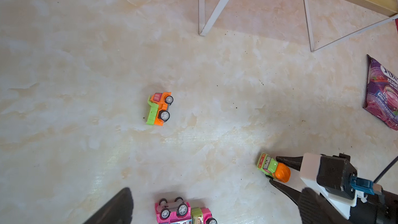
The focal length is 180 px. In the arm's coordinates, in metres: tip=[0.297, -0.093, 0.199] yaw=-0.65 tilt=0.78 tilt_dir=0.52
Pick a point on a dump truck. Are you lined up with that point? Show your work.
Dump truck: at (160, 108)
Where the gripper would land if it went straight down: (169, 161)
Offset right in the picture ≈ -0.021 m
Offset up in the picture ≈ 0.071 m
Picture right, in the arm's axes = (cos(yaw), sin(yaw)) = (cos(-0.65), sin(-0.65)) = (0.796, -0.605)
Picture up, in the arm's axes = (-sin(yaw), cos(yaw)) = (0.605, 0.796)
Move = offset right × picture right + offset up × picture up = -0.021 × (0.796, -0.605) + 0.071 × (0.605, 0.796) = (0.026, 0.069) m
Goal = tip + move = (0.297, -0.093) + (0.026, 0.069) = (0.323, -0.024) m
Length of the move = √(0.026² + 0.069²) = 0.074 m
Lined up (within 0.02 m)? 0.074 ≥ 0.02, so no
